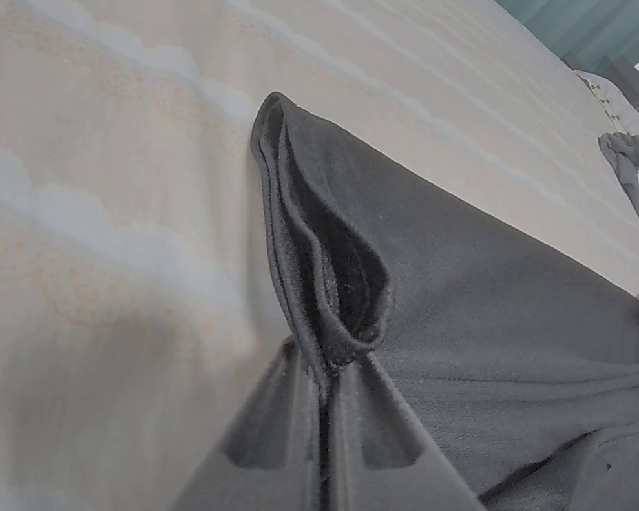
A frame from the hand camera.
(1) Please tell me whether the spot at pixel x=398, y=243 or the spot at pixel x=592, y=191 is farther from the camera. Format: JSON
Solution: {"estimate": "spot at pixel x=592, y=191"}
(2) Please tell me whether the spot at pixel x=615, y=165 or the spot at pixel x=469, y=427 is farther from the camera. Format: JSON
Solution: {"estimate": "spot at pixel x=615, y=165"}
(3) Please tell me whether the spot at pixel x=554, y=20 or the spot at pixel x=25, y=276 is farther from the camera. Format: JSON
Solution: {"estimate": "spot at pixel x=554, y=20"}
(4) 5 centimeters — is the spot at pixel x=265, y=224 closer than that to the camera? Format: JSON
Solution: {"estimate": false}
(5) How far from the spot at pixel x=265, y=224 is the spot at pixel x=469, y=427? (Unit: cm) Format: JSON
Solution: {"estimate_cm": 11.2}
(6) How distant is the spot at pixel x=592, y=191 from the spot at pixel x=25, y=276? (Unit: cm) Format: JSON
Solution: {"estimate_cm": 52.7}
